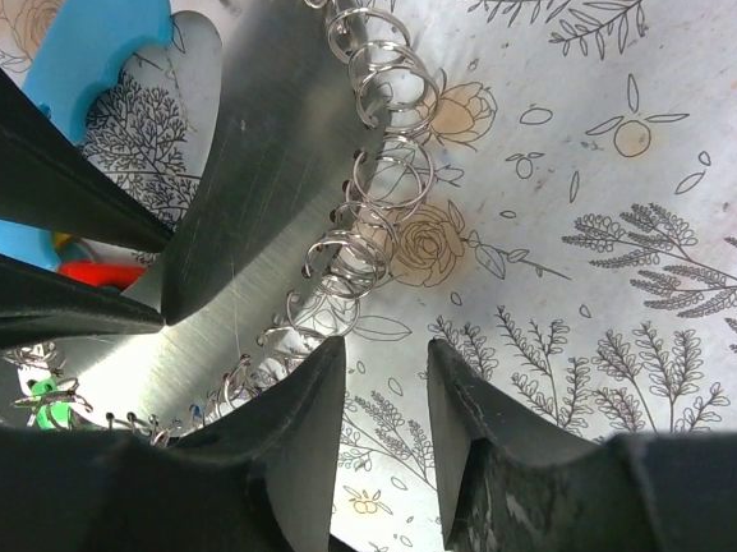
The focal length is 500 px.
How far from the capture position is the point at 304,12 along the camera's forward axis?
148 millimetres

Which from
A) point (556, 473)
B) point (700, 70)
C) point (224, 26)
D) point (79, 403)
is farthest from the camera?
point (79, 403)

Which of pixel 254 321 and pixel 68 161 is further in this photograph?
pixel 254 321

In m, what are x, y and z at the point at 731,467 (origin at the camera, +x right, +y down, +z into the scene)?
(0.024, 0.013, 0.032)

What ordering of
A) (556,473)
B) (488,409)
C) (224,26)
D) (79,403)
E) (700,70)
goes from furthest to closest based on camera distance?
(79,403) > (224,26) > (700,70) > (488,409) > (556,473)

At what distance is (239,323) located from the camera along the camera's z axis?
6.85 inches

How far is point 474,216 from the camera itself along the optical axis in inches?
5.73

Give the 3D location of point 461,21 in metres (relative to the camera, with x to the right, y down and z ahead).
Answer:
(0.025, -0.069, 0.136)

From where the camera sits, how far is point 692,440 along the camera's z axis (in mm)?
33

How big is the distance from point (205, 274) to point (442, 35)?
105 mm

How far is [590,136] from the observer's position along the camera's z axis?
13.2 cm

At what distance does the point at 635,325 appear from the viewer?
0.453 ft

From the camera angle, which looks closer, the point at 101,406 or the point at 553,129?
the point at 553,129

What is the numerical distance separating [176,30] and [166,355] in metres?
0.108

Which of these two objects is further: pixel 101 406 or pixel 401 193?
pixel 101 406

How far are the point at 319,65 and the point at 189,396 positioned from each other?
0.122 m

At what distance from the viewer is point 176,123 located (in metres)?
0.169

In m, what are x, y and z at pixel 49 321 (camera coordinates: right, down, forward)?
(-0.088, 0.013, 0.140)

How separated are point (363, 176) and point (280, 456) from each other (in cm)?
10.4

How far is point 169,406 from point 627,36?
18.6 centimetres

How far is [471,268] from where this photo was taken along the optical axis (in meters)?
0.149

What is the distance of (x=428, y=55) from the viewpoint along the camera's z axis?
0.460 ft

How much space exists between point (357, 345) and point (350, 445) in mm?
38
